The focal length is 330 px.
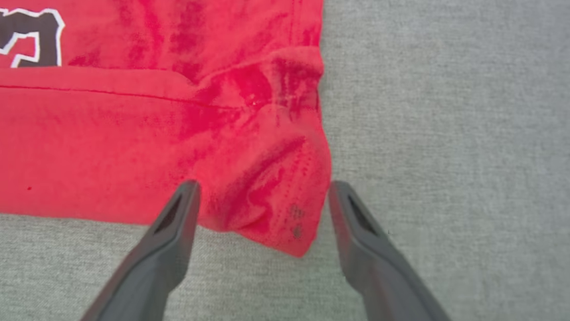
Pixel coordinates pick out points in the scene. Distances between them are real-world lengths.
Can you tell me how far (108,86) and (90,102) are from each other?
0.037ft

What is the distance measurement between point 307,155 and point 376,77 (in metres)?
0.067

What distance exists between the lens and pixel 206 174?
14.0cm

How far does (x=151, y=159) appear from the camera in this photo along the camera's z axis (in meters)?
0.144

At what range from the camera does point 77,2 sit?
0.170 meters

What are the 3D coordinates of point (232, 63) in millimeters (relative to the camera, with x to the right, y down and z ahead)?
(-26, -48, 161)

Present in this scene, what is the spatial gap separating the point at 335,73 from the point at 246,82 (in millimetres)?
49

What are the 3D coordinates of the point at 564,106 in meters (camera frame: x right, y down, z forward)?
(0.147, -0.028, 0.179)

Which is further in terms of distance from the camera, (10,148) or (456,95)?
(456,95)

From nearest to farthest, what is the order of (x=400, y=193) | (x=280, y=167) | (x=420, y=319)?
(x=420, y=319) → (x=280, y=167) → (x=400, y=193)

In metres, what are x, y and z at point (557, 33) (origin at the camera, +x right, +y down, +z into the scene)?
(0.154, -0.072, 0.194)

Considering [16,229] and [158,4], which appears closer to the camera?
[16,229]

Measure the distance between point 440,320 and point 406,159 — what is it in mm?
107

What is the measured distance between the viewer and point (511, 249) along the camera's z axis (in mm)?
156

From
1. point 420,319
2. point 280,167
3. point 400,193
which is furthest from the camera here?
point 400,193

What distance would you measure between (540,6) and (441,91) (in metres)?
0.091

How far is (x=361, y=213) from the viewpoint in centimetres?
9.3

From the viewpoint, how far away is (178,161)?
144 millimetres

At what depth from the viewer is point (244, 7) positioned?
0.175 meters

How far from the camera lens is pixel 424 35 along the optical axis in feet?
0.607

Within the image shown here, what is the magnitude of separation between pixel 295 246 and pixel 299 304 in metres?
0.028

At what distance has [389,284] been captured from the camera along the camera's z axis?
0.073 meters
